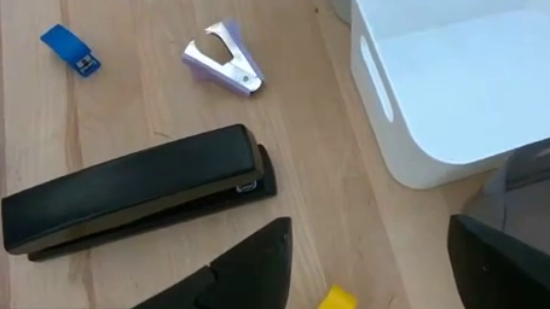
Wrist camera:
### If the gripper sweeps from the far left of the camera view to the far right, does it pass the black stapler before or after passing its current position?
before

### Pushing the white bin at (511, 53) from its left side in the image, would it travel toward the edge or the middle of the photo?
the edge

